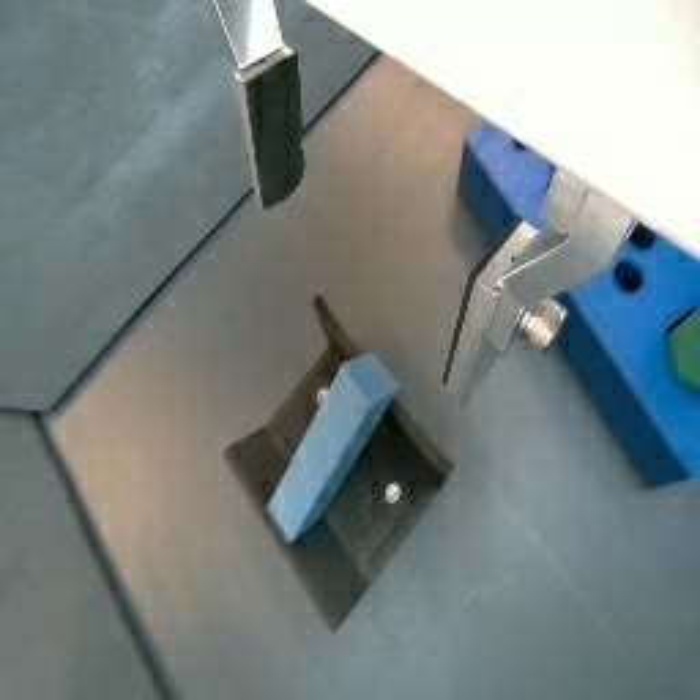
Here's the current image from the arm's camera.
1. Please determine how far apart pixel x=581, y=419 and pixel x=80, y=474 are. Give it in centimeters.
Approximately 40.3 cm
2. what is distance of pixel x=80, y=474 to the camera
Give it in centimeters.
Approximately 35.8 cm
3. what depth is pixel x=83, y=75 at
Give it in centimeters.
Approximately 33.3 cm
